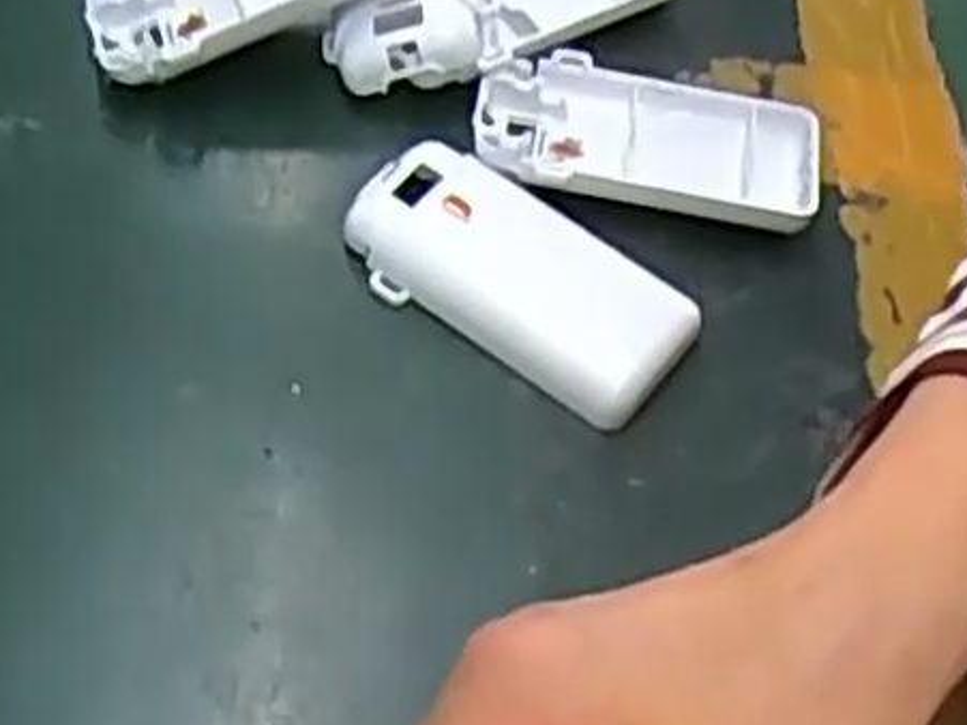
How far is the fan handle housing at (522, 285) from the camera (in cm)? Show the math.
Opposite edges: (360, 188), (664, 379)
True size ≈ 9.5 cm
Size in the image = √((664 − 360)² + (379 − 188)²) = 359 px
Focal length ≈ 1420 px
Distance from the camera = focal length × true size ÷ size in the image = 1420 × 9.5 ÷ 359 = 37.6 cm
